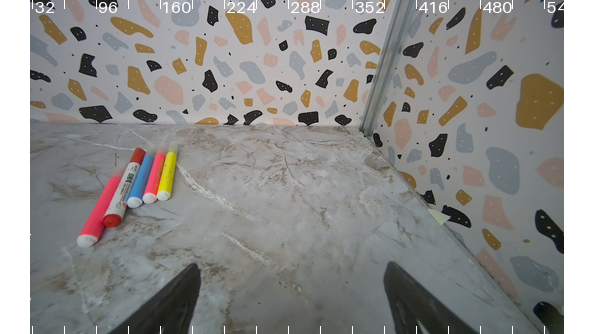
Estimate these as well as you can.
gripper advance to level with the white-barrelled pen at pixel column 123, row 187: 14.9 cm.
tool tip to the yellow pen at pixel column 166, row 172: 26.8 cm.
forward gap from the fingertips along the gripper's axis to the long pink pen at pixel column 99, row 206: 12.0 cm.
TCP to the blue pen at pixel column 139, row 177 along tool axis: 17.2 cm.
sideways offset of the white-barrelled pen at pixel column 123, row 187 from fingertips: 22.1 cm to the left.
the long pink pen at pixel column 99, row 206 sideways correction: 22.9 cm to the left.
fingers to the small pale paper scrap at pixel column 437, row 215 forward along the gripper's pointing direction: 16.4 cm.
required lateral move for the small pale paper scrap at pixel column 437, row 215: Right.
